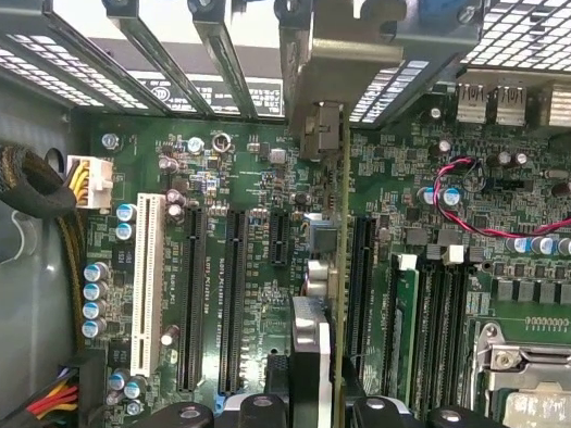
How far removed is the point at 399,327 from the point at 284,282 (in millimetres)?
59

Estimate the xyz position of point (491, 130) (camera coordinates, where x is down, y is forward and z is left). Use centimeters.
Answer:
(-4.0, 20.6, -9.9)

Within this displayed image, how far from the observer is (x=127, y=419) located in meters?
0.211

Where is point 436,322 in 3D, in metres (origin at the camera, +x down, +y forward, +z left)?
(0.054, 0.207, -0.075)

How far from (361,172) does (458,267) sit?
0.211ft

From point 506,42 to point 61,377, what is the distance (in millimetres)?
223

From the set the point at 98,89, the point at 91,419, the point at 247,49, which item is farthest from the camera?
the point at 91,419

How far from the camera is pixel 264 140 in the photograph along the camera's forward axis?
0.693 feet

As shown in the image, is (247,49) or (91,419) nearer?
(247,49)

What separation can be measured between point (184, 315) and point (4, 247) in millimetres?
82

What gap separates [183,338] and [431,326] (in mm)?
122

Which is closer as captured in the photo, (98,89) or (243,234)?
(98,89)

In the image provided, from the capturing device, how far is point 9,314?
0.168 meters

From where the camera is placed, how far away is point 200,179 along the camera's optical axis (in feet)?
0.694

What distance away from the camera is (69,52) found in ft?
0.424

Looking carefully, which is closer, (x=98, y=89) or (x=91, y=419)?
(x=98, y=89)

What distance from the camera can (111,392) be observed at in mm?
204

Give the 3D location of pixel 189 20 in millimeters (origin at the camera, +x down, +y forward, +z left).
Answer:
(-47, 106, 23)

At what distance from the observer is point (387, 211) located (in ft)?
0.689

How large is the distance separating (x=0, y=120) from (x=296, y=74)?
0.111 m

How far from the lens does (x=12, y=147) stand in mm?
156

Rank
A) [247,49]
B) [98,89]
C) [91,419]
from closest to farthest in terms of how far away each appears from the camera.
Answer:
1. [247,49]
2. [98,89]
3. [91,419]

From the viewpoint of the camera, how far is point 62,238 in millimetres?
203
